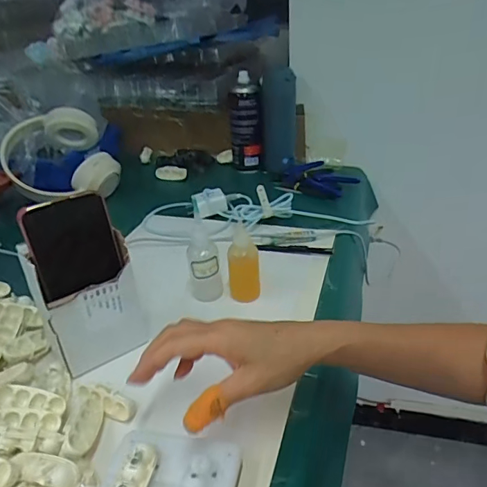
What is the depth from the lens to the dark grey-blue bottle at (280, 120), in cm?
86.9
